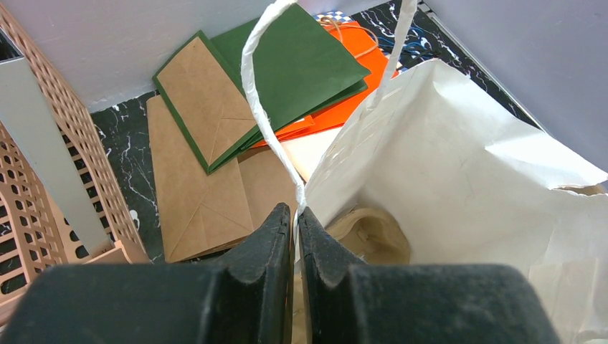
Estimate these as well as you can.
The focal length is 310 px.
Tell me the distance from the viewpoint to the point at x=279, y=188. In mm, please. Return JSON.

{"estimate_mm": 409}

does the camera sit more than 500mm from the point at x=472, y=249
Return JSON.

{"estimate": false}

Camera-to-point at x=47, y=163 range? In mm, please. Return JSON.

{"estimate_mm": 183}

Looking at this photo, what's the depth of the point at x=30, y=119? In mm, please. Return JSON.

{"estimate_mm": 156}

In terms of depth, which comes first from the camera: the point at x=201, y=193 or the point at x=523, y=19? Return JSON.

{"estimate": "point at x=201, y=193"}

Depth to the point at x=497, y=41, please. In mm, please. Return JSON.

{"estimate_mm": 608}

